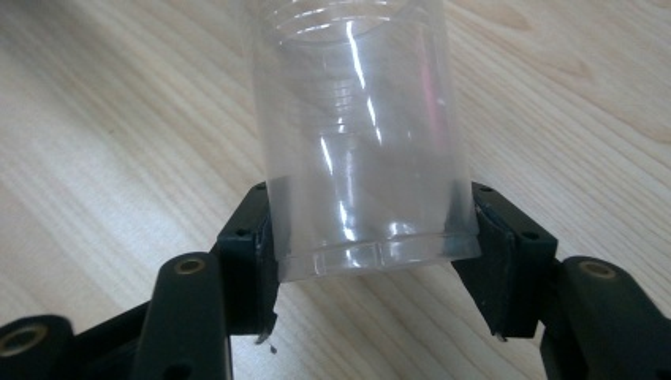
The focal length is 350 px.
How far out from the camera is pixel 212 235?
0.141 meters

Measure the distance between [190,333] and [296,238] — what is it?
0.106 ft

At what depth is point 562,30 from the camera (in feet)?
0.532

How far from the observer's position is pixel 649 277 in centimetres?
14.2

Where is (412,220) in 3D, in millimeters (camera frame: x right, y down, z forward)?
(17, 7, 76)

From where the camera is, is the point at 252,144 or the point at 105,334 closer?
the point at 105,334

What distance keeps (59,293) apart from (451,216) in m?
0.152

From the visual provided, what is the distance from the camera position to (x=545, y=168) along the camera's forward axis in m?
0.149

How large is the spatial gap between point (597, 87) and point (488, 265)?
131 millimetres

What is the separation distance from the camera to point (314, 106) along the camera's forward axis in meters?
0.077

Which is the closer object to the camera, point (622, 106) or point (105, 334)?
point (105, 334)

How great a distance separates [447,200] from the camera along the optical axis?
7.9 cm

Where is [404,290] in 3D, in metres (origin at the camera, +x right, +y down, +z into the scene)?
(0.028, 0.041, 0.139)

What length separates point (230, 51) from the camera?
157 millimetres

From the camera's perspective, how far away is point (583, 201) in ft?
0.482

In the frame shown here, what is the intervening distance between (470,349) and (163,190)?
5.53 inches

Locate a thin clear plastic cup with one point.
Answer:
[360, 149]
